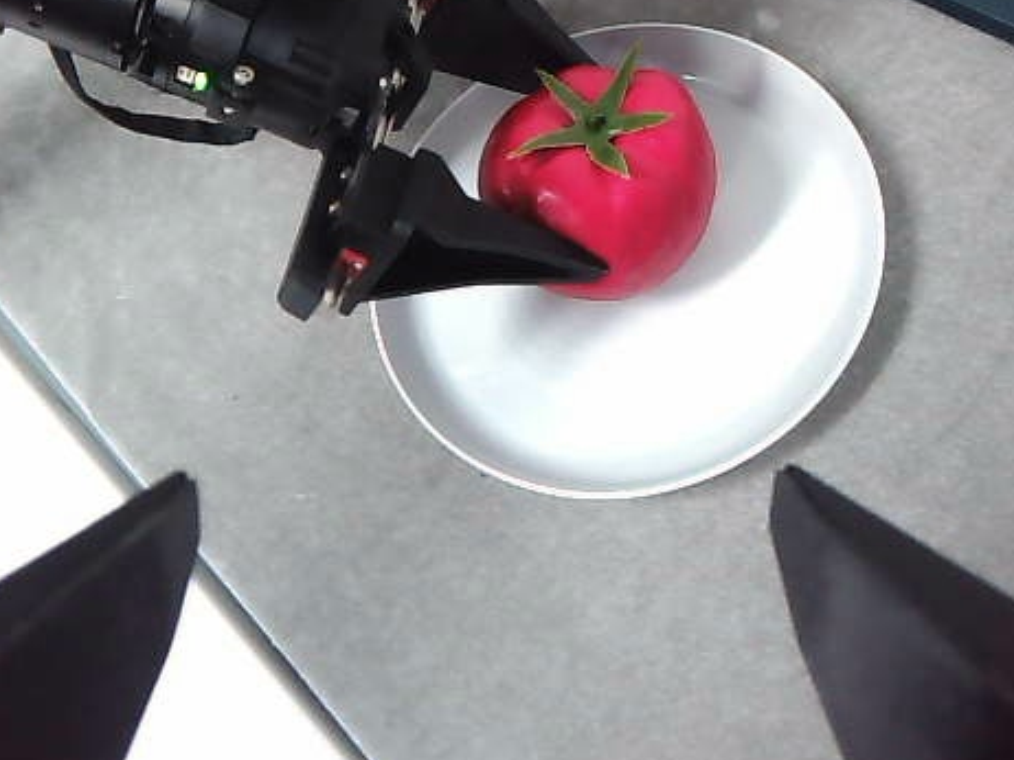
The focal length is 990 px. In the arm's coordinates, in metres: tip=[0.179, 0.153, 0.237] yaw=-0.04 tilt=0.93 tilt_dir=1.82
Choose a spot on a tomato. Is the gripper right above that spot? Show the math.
Tomato: pixel (604, 179)
Going straight down, the gripper lands at: (737, 690)
Error right in the image ~ -0.013 m
Error up in the image ~ 0.137 m
Image right, in the arm's axes = (cos(yaw), sin(yaw)) = (cos(-0.04), sin(-0.04)) = (0.999, -0.040)
Image up, in the arm's axes = (-sin(yaw), cos(yaw)) = (0.040, 0.999)
Move = error right * image right + error up * image up = -0.013 * (0.999, -0.040) + 0.137 * (0.040, 0.999) = (-0.008, 0.137) m
Goal = tip + move = (0.179, 0.153) + (-0.008, 0.137) = (0.171, 0.290) m
Length of the move = sqrt((-0.008)**2 + 0.137**2) = 0.137 m
Lined up (within 0.02 m)? 0.137 >= 0.02, so no
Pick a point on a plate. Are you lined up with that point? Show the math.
Plate: pixel (731, 356)
Going straight down, the gripper lands at: (737, 690)
Error right in the image ~ 0.011 m
Error up in the image ~ 0.103 m
Image right, in the arm's axes = (cos(yaw), sin(yaw)) = (cos(-0.04), sin(-0.04)) = (0.999, -0.040)
Image up, in the arm's axes = (-sin(yaw), cos(yaw)) = (0.040, 0.999)
Move = error right * image right + error up * image up = 0.011 * (0.999, -0.040) + 0.103 * (0.040, 0.999) = (0.015, 0.102) m
Goal = tip + move = (0.179, 0.153) + (0.015, 0.102) = (0.194, 0.255) m
Length of the move = sqrt(0.015**2 + 0.102**2) = 0.103 m
Lined up (within 0.02 m)? 0.103 >= 0.02, so no
